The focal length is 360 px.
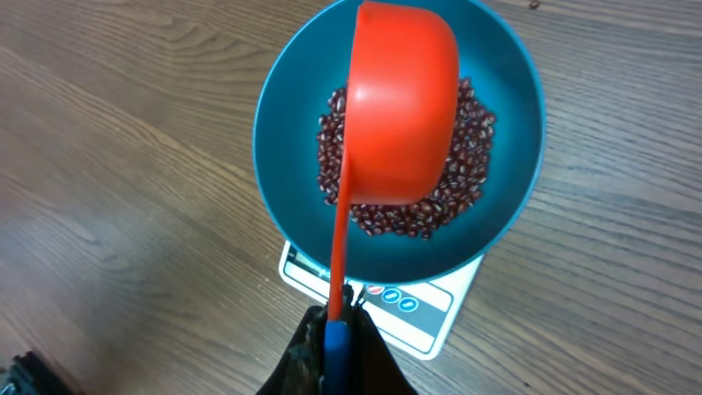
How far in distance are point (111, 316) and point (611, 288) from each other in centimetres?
51.3

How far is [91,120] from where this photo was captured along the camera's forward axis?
450 mm

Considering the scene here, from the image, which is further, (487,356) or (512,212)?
(487,356)

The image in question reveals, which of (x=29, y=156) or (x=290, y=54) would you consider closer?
(x=290, y=54)

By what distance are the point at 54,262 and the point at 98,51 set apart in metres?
0.287

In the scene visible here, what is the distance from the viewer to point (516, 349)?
0.859 ft

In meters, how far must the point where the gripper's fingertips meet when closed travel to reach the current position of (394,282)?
0.102

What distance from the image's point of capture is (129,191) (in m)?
0.421

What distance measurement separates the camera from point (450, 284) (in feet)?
0.847

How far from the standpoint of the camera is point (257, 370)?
349 mm

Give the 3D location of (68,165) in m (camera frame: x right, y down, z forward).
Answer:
(-0.370, -0.041, 0.467)

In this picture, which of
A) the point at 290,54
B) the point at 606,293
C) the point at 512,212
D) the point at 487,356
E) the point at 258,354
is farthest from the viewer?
the point at 258,354

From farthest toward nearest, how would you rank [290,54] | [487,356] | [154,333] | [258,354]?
1. [154,333]
2. [258,354]
3. [487,356]
4. [290,54]

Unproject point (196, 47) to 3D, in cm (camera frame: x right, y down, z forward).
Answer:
(-16.4, -16.1, 38.3)

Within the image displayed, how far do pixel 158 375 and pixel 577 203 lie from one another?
45.2 centimetres

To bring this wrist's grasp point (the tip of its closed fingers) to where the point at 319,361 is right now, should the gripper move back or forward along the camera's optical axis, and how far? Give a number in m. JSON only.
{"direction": "back", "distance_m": 0.028}

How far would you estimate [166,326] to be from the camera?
1.298ft

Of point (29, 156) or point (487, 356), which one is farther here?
point (29, 156)

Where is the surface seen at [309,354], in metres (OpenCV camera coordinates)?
(-0.007, 0.030, 0.066)

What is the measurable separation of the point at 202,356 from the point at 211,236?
5.05 inches

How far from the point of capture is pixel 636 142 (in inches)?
9.26

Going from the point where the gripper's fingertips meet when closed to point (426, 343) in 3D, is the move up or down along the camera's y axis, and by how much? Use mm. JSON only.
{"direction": "down", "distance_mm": 78}

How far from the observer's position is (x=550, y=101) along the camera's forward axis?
0.255 metres

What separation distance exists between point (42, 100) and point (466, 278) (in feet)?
1.951

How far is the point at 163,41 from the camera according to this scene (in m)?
0.402

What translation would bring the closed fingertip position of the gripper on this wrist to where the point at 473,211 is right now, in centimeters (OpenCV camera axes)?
(8.1, -2.5, 13.4)

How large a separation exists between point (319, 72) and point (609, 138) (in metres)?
0.203
